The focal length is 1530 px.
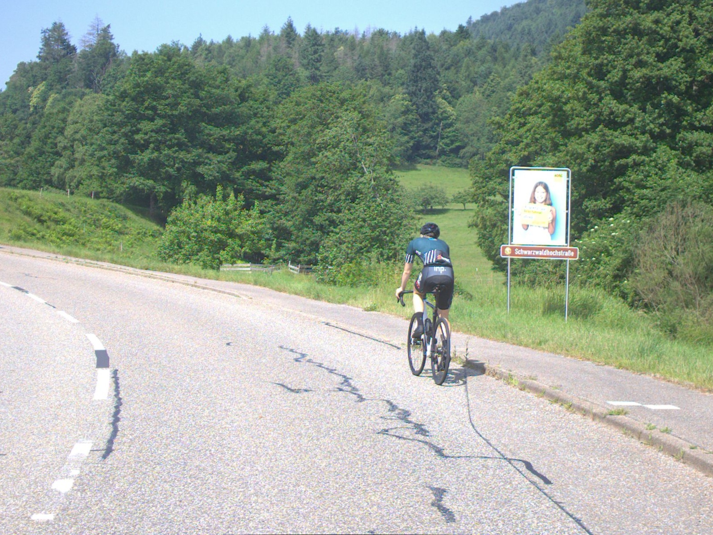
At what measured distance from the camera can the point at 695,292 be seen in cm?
6509

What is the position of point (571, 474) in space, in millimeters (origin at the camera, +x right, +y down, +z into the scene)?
(1418, 1359, 10110)

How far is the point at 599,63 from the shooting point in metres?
76.3

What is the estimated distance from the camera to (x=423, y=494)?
9.37 metres

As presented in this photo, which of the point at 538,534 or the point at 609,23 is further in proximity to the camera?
the point at 609,23

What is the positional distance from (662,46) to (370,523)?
6827cm

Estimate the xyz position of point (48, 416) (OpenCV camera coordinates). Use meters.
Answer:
(-2.66, 1.28, 13.13)

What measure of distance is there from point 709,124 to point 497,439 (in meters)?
65.0

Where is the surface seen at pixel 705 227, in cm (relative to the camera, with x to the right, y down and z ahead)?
(1517, -172, 6668)

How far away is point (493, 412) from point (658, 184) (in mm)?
61772

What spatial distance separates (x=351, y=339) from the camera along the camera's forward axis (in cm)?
2214

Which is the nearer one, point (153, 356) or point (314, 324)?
point (153, 356)

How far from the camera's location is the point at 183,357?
19161 mm

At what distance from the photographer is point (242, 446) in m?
11.4

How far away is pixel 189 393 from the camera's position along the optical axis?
49.3ft

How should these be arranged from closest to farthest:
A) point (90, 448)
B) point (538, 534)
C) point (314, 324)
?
point (538, 534), point (90, 448), point (314, 324)

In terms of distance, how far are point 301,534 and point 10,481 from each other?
261 cm

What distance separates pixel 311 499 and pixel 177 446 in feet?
8.09

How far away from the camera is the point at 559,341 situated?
20291 millimetres

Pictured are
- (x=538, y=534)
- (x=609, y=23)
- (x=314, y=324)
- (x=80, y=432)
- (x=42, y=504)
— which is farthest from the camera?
(x=609, y=23)

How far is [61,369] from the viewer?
17.6 metres

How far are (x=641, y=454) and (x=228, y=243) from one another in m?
63.4

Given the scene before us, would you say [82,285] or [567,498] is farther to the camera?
[82,285]
